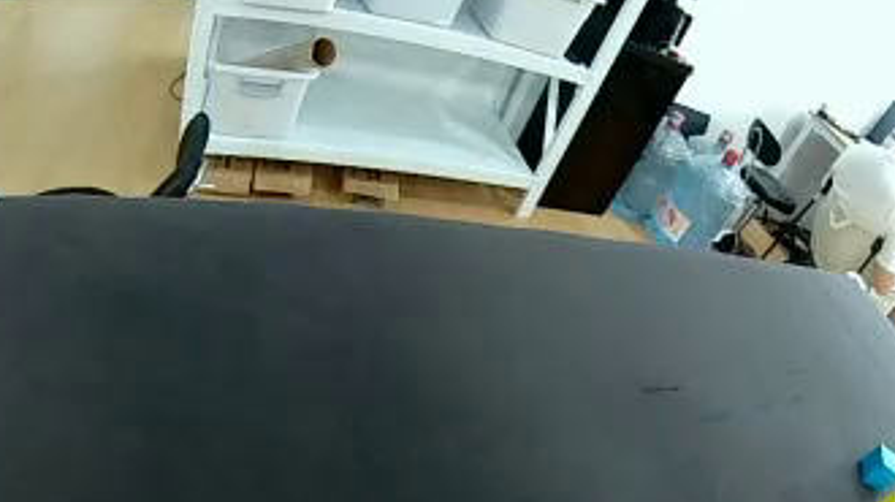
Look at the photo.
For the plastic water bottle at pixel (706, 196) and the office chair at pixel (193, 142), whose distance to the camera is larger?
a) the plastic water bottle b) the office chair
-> a)
